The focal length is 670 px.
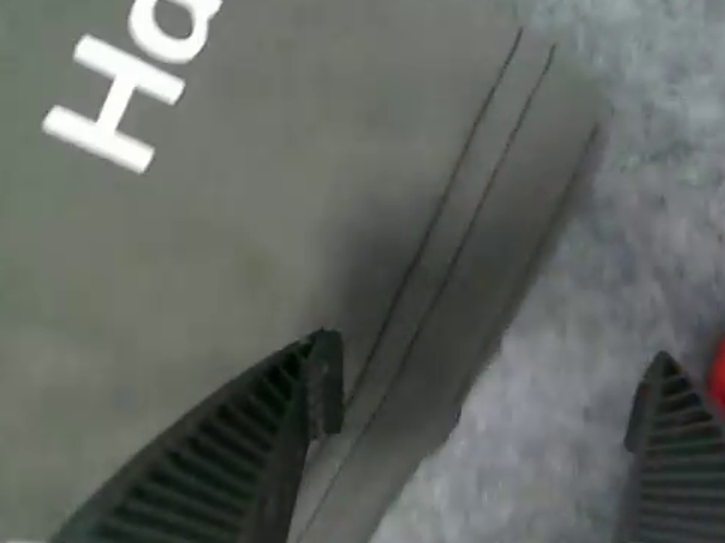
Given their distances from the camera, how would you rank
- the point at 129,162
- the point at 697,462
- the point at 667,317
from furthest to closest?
the point at 667,317, the point at 129,162, the point at 697,462

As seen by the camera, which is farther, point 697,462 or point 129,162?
point 129,162

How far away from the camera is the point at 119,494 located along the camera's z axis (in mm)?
87

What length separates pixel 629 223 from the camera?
15.6cm

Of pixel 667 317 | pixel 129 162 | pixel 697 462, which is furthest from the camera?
pixel 667 317

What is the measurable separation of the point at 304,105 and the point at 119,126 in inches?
1.47

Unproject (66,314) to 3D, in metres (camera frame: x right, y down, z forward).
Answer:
(-0.060, 0.009, 0.140)

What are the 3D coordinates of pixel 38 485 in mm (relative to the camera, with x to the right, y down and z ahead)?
(-70, 46, 152)

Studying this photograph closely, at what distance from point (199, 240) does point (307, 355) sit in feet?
0.119

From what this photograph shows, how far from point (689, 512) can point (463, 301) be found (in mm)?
78

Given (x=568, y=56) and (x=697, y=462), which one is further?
(x=568, y=56)

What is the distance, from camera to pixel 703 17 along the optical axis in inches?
5.75

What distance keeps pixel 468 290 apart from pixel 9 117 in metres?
0.103

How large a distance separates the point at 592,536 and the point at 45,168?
6.11 inches

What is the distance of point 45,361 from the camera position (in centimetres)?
14.3

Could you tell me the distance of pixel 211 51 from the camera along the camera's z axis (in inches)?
5.37

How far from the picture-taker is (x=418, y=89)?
0.142m

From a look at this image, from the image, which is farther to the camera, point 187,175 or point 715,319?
point 715,319

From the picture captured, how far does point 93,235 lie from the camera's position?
0.138 m

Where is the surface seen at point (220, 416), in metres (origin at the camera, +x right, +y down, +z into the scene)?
(-0.021, 0.022, 0.104)

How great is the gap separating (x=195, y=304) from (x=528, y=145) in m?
0.080

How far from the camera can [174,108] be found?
0.138 meters

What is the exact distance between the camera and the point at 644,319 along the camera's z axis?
0.161 meters
